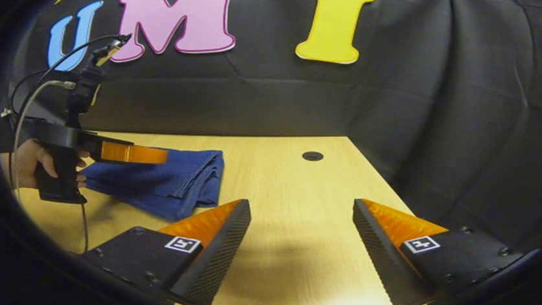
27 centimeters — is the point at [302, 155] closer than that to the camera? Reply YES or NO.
NO

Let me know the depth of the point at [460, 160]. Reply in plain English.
The range from the camera to the point at [460, 160] is 44.7 centimeters.

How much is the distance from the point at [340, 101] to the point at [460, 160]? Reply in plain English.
Measured point to point, the point at [340, 101] and the point at [460, 160] are 45.6 centimeters apart.

